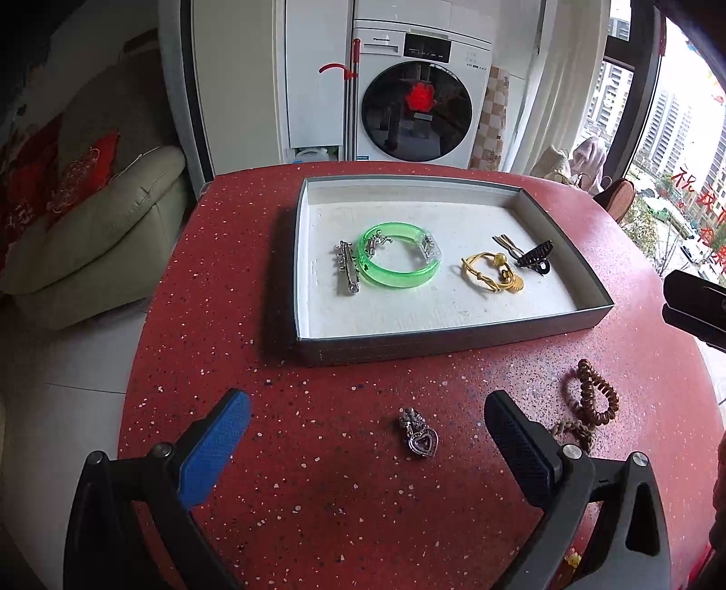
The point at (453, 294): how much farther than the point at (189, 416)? 0.071 m
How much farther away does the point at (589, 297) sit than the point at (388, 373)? 0.038 m
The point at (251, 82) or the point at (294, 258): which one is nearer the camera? The point at (294, 258)
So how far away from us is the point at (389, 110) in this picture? 0.958 m
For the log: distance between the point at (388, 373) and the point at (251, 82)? 0.915 m
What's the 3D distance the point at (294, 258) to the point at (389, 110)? 1.108 m
